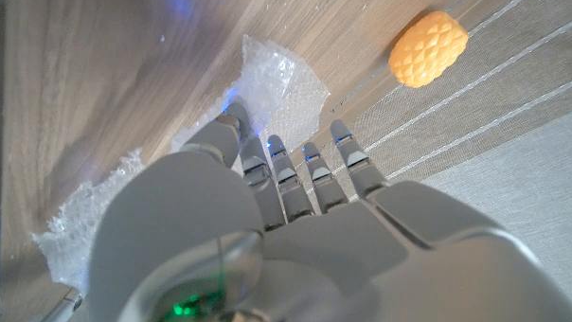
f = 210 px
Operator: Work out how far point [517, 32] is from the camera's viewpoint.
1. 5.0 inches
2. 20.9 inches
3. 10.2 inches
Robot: 2. 20.9 inches
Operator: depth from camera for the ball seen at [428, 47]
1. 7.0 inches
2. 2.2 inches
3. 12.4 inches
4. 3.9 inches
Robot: 3. 12.4 inches
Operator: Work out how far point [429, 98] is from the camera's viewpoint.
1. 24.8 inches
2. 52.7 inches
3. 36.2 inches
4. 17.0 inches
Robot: 1. 24.8 inches
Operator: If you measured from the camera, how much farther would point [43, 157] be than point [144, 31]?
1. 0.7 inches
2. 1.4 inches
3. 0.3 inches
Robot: 2. 1.4 inches
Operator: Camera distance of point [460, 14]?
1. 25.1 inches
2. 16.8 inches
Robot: 2. 16.8 inches
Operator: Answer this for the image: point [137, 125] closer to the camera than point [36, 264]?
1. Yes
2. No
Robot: 1. Yes
